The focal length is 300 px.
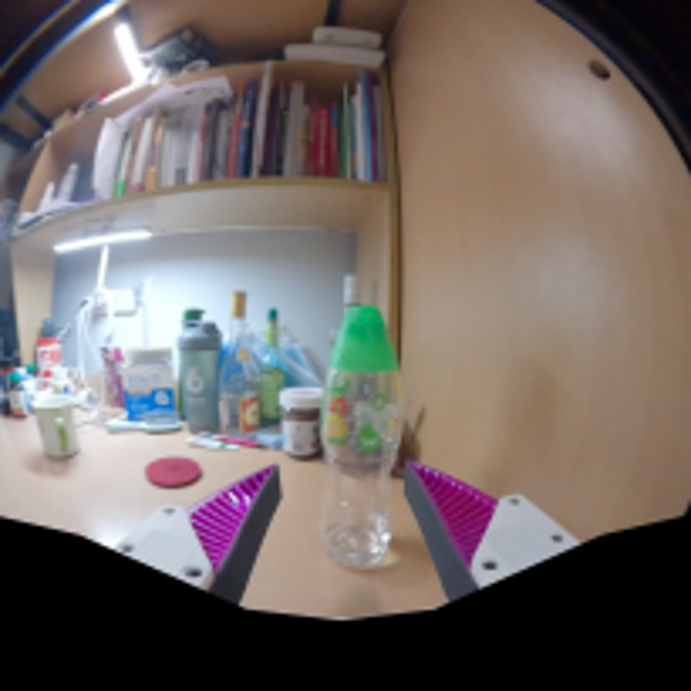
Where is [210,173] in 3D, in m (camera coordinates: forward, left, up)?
(0.447, 0.254, 0.329)

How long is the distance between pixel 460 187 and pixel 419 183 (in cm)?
12.5

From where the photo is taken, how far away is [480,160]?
0.232 meters

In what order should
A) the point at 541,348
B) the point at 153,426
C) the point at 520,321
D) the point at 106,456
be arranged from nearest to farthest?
1. the point at 541,348
2. the point at 520,321
3. the point at 106,456
4. the point at 153,426

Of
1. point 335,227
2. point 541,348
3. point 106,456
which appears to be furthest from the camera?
point 335,227

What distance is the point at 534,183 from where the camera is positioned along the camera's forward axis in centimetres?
16.8

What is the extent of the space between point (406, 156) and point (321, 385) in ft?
1.524

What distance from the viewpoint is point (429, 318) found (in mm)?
382

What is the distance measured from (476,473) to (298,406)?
0.925ft

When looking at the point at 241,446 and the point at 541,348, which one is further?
the point at 241,446

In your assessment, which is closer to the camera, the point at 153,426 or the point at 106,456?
the point at 106,456

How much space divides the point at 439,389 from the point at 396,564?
214 millimetres

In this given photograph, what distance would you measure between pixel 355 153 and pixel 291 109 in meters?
0.162

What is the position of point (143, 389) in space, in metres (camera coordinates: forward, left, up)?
(0.521, 0.435, -0.092)

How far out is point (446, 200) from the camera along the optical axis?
1.031ft

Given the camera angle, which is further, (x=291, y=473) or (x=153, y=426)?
(x=153, y=426)

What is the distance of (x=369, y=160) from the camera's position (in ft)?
1.500

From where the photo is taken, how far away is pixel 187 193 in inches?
16.12

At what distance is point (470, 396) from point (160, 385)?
590 millimetres

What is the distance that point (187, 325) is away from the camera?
1.721 feet

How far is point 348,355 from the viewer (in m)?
0.208

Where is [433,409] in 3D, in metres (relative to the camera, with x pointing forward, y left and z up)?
(0.367, -0.114, -0.083)

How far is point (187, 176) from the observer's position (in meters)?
0.435
